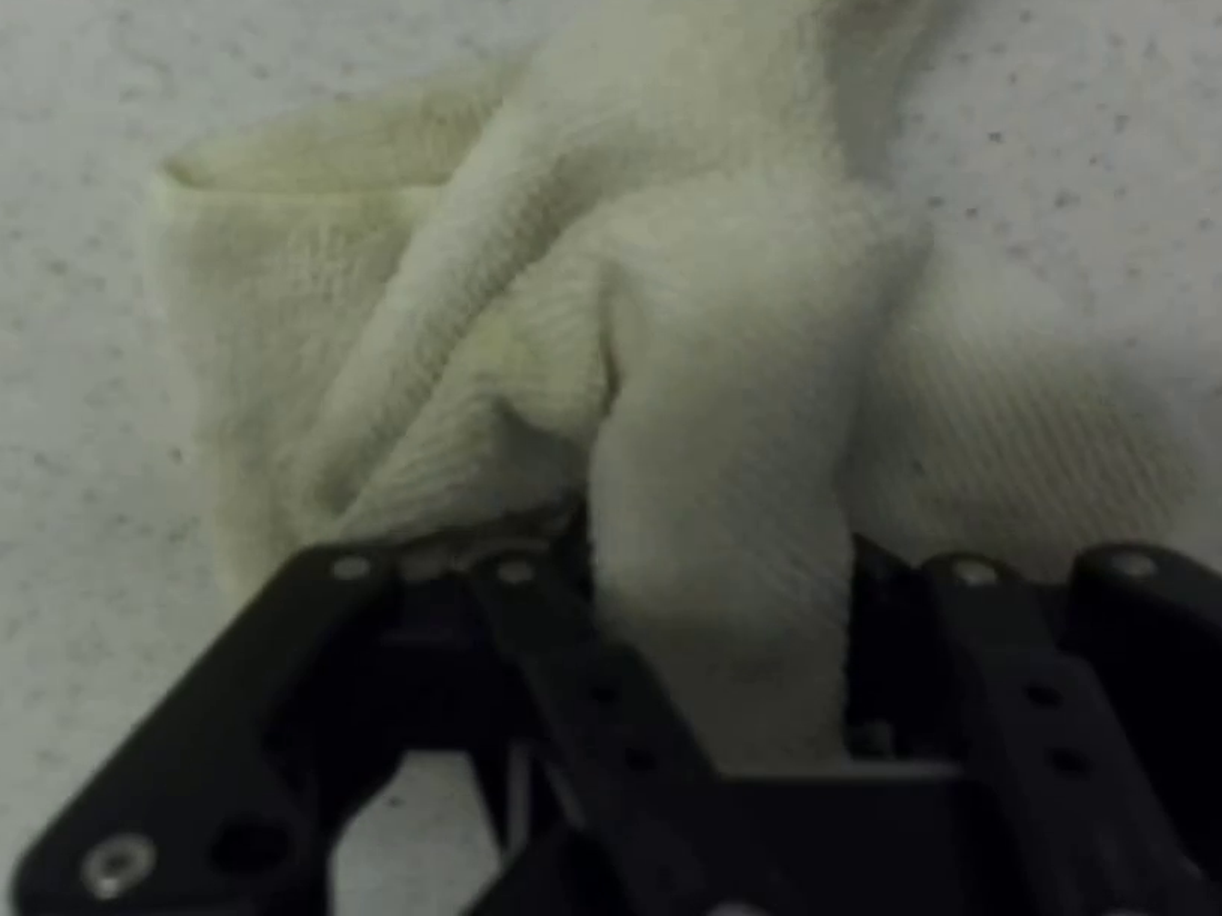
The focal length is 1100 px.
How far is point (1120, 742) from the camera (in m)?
0.087
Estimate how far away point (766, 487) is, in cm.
12.7
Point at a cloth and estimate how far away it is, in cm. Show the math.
Position in the image: (545, 276)
Edges: (197, 461), (972, 250)
Size in the image = √((972 - 197)² + (461 - 250)²) = 803 px
Actual size ≈ 10.8 cm
Depth = focal length · actual size / size in the image = 1100 · 10.8 / 803 = 14.8 cm
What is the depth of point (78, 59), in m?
0.143
